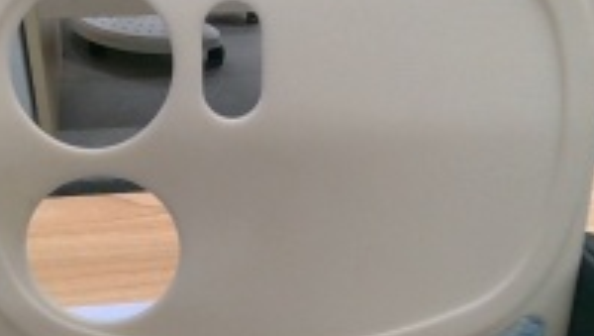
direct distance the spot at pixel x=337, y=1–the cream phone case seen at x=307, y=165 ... 0.7 in
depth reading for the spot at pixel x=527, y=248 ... 3.2 in
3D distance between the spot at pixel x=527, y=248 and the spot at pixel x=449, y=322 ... 0.5 in
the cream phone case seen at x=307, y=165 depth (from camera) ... 2.8 in
